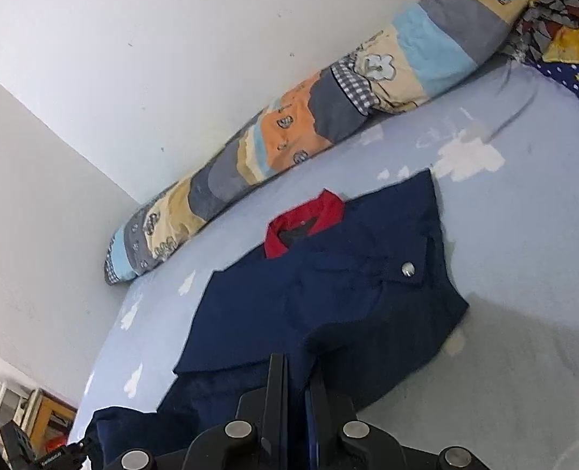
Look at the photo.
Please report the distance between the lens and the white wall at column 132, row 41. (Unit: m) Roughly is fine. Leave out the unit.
1.14
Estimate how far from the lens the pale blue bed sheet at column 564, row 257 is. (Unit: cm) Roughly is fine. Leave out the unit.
25
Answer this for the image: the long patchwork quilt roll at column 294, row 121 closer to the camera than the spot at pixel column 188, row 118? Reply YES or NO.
YES.
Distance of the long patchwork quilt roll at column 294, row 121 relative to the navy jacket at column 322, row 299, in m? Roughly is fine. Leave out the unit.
0.55
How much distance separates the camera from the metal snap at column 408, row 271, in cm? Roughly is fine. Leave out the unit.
36
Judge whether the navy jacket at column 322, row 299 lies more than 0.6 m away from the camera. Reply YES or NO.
NO.
